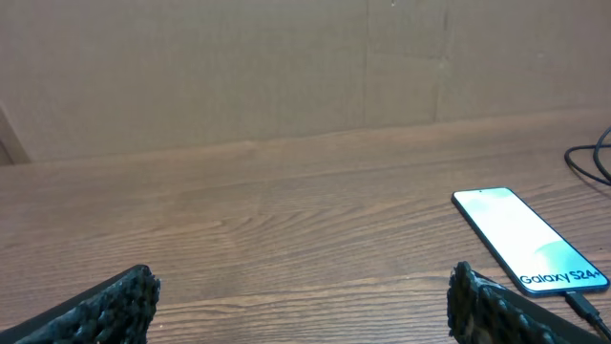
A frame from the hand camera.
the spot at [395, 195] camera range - 421 millimetres
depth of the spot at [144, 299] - 90 millimetres
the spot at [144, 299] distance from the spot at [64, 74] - 631 millimetres
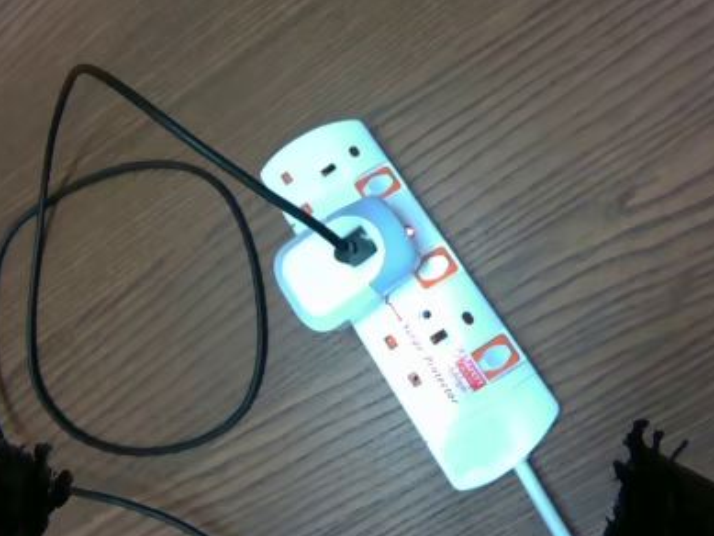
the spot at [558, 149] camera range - 325 millimetres
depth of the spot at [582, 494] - 302 millimetres
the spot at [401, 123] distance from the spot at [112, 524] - 302 millimetres
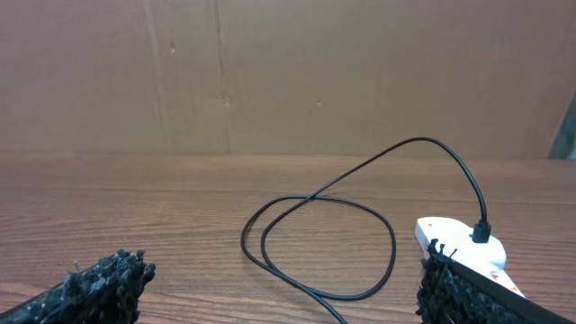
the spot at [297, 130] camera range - 626 millimetres
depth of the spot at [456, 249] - 288 millimetres
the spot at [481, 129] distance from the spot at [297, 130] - 377 millimetres
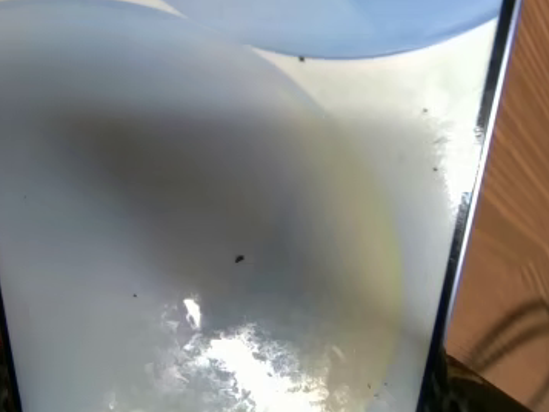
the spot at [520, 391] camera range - 436 millimetres
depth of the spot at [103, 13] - 62 millimetres
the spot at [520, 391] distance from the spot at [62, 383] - 445 millimetres
